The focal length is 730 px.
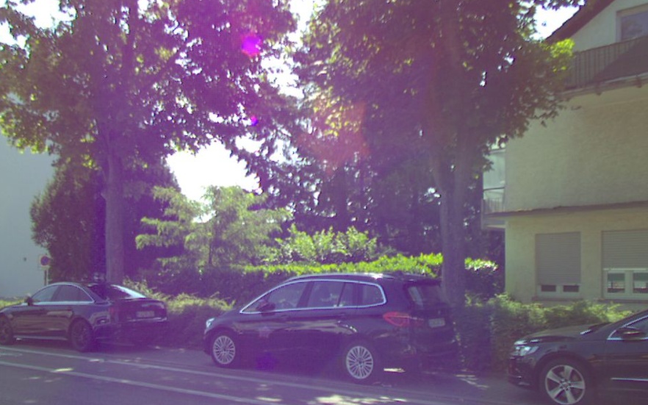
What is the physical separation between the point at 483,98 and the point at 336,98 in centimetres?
258

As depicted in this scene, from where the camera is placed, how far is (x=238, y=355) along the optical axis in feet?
40.0

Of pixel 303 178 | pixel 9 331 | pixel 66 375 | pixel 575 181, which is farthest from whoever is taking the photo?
pixel 303 178

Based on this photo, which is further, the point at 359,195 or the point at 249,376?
the point at 359,195

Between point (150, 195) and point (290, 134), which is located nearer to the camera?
point (150, 195)

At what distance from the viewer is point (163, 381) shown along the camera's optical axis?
34.6 feet

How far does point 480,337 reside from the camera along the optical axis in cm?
1239

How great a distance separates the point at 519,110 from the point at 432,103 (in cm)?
153

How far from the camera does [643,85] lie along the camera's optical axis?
710 inches

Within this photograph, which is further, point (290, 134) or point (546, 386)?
point (290, 134)

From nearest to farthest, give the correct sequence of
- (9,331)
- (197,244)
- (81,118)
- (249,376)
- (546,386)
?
(546,386) → (249,376) → (9,331) → (81,118) → (197,244)

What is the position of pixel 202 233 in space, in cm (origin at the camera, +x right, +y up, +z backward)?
(-388, -95, -2290)

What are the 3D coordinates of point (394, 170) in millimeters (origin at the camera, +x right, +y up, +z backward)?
(3310, 1467, -36410)

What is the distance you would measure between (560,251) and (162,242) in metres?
11.5

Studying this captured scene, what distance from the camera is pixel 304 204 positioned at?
129 ft

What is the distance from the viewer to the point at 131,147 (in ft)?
61.1

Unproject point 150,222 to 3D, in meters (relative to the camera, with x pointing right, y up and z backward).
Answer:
(-5.73, -0.63, -23.66)

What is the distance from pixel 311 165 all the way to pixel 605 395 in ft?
92.5

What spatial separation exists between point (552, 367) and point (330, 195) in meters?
27.6

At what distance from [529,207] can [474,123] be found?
29.9 ft

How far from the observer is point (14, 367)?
11822mm

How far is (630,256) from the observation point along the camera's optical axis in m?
19.0

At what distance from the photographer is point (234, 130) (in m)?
20.3
